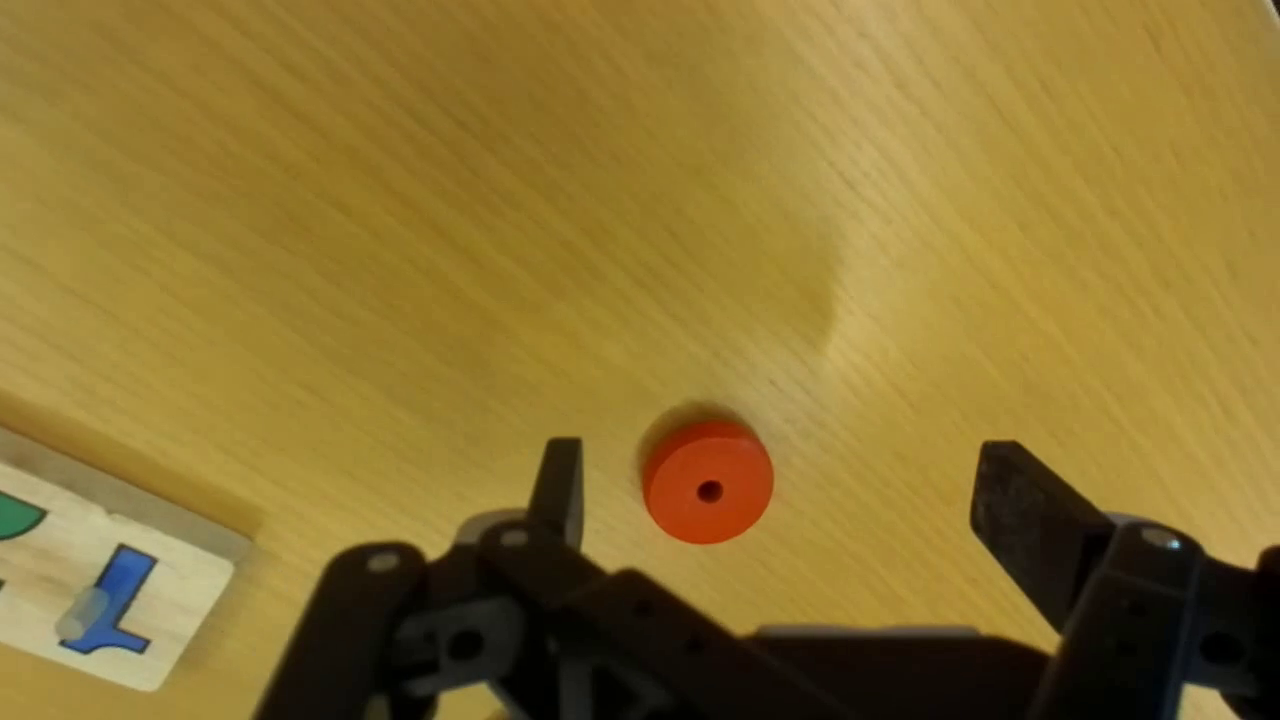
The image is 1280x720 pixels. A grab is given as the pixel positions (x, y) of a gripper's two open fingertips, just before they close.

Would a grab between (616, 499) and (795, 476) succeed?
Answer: Yes

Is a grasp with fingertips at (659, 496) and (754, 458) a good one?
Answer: No

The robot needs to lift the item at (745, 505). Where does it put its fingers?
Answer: [[609, 510], [804, 444]]

